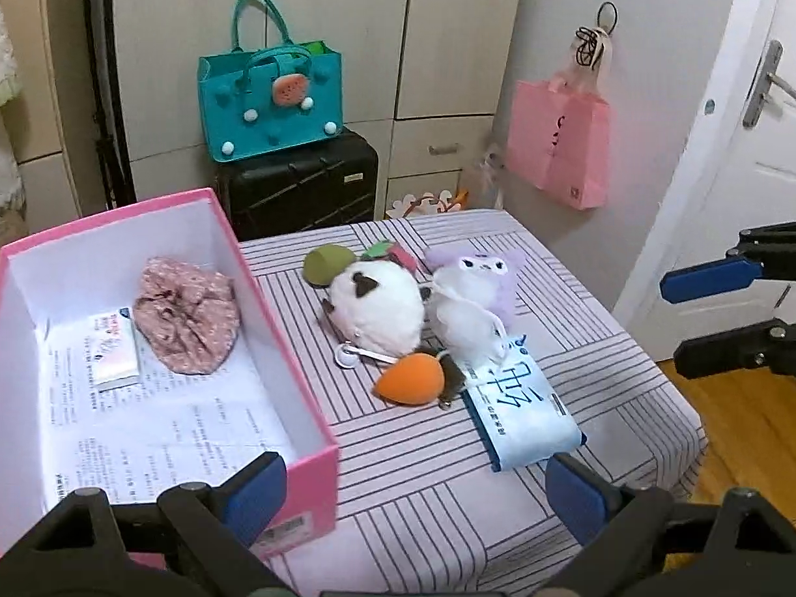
Operator: quick one: does the black suitcase at 324,183 move right or left to get to the pink box at 64,274?
Robot: left
Operator: In the picture, would the blue-and-white packet at 523,422 be moved right or left to get to the pink box at 64,274?
Robot: left
Operator: For moving the pink box at 64,274 to the black suitcase at 324,183, state the direction in the image: up or down.
Robot: up
Operator: Judging by the image, which way, down or up, should the blue-and-white packet at 523,422 go to reach the black suitcase at 324,183?
Robot: up
